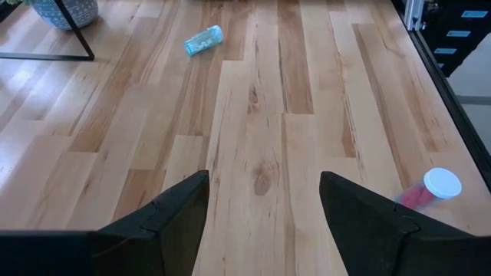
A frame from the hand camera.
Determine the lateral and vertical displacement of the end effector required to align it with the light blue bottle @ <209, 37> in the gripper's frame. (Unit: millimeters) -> left by 73, up by 74
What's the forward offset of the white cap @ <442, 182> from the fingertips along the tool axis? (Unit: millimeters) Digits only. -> 90
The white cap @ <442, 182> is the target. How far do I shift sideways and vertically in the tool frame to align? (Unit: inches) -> right by 6.2, down by 2.0
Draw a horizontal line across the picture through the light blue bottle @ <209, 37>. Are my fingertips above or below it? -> below
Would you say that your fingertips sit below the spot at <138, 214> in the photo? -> no
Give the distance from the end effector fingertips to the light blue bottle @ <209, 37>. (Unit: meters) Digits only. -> 0.350
